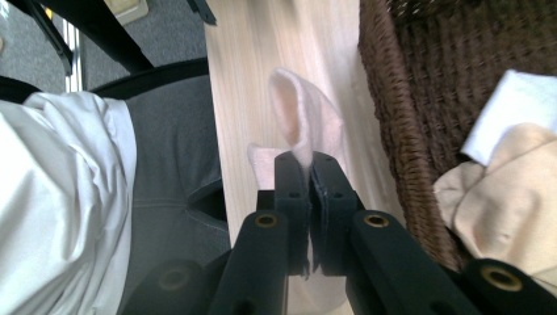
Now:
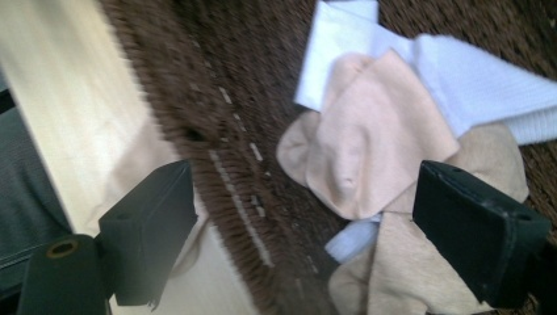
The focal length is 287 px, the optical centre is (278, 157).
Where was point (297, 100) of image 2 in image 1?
[465, 150]
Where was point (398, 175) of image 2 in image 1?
out of view
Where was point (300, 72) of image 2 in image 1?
[472, 127]
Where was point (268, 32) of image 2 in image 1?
[447, 84]
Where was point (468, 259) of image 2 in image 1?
on the gripper
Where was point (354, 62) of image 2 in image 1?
[537, 133]
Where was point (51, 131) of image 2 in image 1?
[230, 113]
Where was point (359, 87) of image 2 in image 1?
[540, 156]
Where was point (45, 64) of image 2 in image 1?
[241, 60]
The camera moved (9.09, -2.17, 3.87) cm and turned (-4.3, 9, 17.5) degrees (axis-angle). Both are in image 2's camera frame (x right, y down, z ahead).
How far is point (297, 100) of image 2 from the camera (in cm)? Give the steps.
In image 1: (465, 150)
Lens distortion: small
Without the rotation = (465, 150) rotated by (4.3, -9, -17.5) degrees = (396, 84)
Parallax in x = 396 - 297 = 99 px
Pixels from centre = 396 - 278 = 118 px
Depth = (focal length × move right - pixels from centre × move ahead) / parallax = (287 × 9.09 - 118 × 3.87) / 99 = (2608.83 - 456.66) / 99 = 2152.17 / 99 = 21.7 cm
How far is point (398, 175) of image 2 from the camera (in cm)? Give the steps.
In image 1: out of view, so can't triangulate
Depth ≈ 19.4 cm
